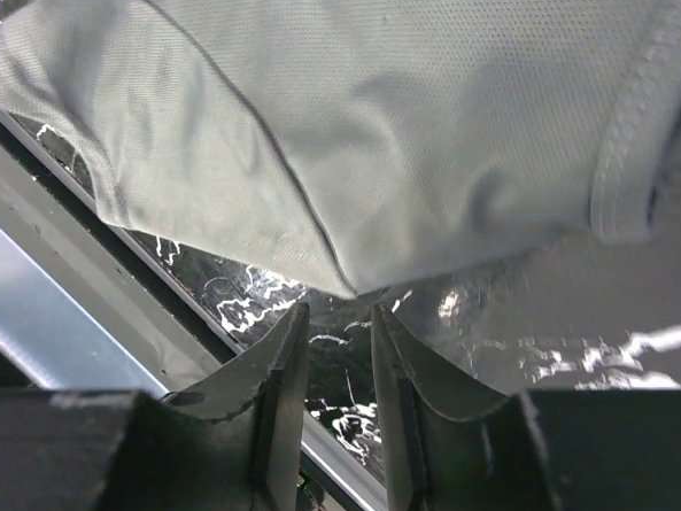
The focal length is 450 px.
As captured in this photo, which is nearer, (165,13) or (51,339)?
(165,13)

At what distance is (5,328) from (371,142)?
25.66 inches

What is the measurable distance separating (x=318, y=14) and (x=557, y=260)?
0.114 meters

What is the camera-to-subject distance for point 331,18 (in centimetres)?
14.3

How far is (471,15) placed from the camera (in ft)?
0.402

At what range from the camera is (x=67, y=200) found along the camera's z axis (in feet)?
1.019

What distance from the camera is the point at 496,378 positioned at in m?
0.199

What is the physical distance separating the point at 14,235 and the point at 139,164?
0.237 m

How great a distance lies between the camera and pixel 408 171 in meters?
0.160

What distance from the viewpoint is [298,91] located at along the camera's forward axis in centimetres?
16.5

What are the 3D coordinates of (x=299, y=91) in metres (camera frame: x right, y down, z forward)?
(-0.015, -0.060, 0.165)

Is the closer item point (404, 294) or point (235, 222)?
point (404, 294)

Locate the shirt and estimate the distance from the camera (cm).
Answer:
[351,125], 16.2 cm

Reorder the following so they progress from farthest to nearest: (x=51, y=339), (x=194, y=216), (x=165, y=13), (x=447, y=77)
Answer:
(x=51, y=339) → (x=194, y=216) → (x=165, y=13) → (x=447, y=77)

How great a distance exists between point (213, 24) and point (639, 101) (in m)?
0.143

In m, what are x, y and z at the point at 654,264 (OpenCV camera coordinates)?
(0.096, 0.003, 0.136)

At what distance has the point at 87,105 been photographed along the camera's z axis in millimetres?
211

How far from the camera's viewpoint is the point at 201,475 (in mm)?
48
